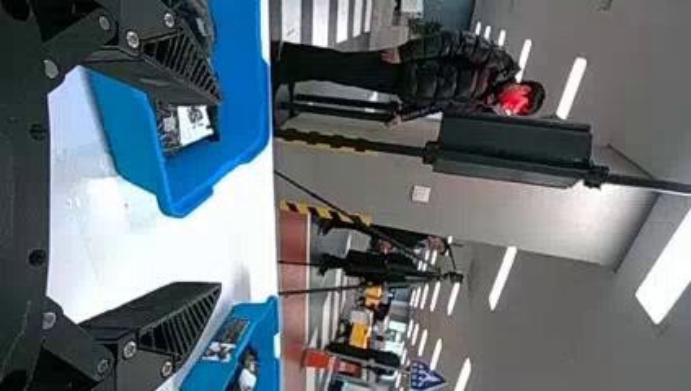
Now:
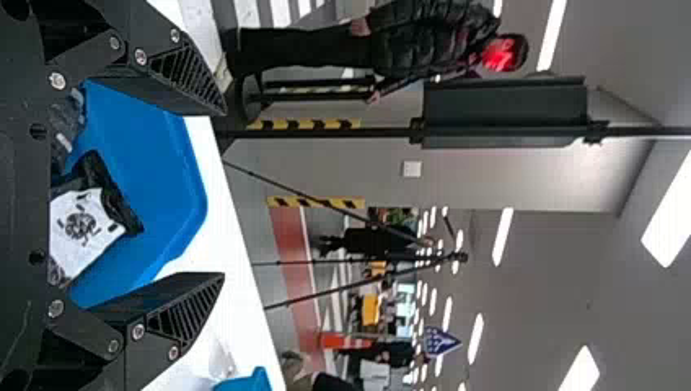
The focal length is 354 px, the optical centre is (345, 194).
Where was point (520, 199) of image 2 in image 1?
[521, 238]
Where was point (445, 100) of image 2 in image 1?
[461, 128]
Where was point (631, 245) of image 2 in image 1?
[626, 301]
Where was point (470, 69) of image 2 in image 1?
[487, 107]
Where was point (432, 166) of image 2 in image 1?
[440, 194]
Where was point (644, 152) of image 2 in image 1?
[646, 206]
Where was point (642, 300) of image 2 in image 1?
[631, 355]
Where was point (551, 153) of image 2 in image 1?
[554, 195]
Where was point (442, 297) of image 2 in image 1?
[432, 340]
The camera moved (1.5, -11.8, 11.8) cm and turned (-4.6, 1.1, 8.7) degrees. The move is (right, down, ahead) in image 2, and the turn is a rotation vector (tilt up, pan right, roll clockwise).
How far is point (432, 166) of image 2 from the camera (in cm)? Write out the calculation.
In image 1: (440, 194)
Lens distortion: small
With the camera's turn undone = (440, 194) rotated by (4.6, -1.1, -8.7) degrees = (430, 152)
Disparity in y = 152 - 166 = -14 px
Pixels from centre = 152 - 194 = -42 px
Depth = (focal length * move down - pixels from centre * move ahead) / disparity = (354 * (-11.8) - (-42) * 11.8) / (-14) = (-4177.2 - (-495.6)) / (-14) = -3681.6 / (-14) = 263.0 cm
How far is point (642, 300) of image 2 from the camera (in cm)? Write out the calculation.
In image 1: (631, 355)
Lens distortion: small
With the camera's turn undone = (631, 355) rotated by (4.6, -1.1, -8.7) degrees = (630, 278)
Disparity in y = 278 - 300 = -22 px
Pixels from centre = 278 - 194 = 84 px
Depth = (focal length * move down - pixels from centre * move ahead) / disparity = (354 * (-11.8) - 84 * 11.8) / (-22) = (-4177.2 - 991.2) / (-22) = -5168.4 / (-22) = 234.9 cm
